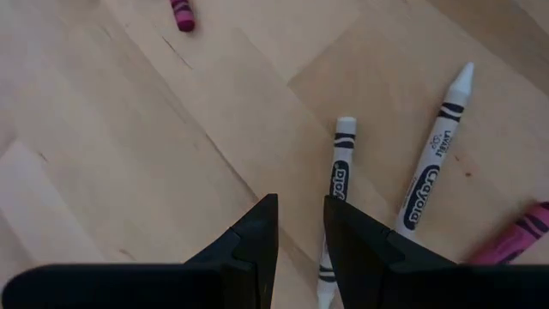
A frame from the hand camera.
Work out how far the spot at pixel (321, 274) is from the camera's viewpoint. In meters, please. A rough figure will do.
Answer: About 0.13 m.
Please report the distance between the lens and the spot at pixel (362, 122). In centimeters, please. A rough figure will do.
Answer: About 13 cm.
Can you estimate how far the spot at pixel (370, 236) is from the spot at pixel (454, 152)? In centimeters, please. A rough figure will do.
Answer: About 8 cm.
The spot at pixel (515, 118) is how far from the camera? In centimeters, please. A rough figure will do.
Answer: About 12 cm.
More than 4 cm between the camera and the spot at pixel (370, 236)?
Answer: Yep.
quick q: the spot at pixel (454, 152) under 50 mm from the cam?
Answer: Nope.
